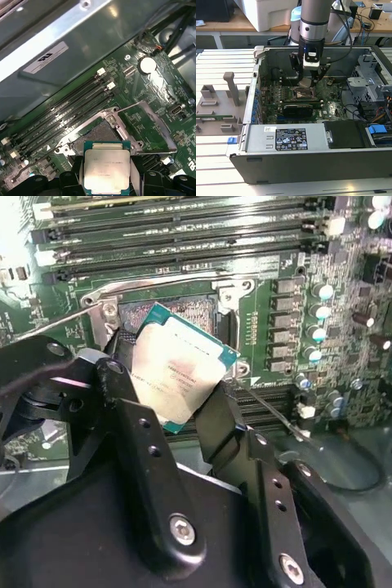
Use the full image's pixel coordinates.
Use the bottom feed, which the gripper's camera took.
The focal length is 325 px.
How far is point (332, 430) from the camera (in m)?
0.249
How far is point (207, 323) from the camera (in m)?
0.199
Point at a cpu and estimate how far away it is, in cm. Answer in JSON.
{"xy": [176, 376], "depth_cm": 15.0}
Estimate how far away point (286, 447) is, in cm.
24.3
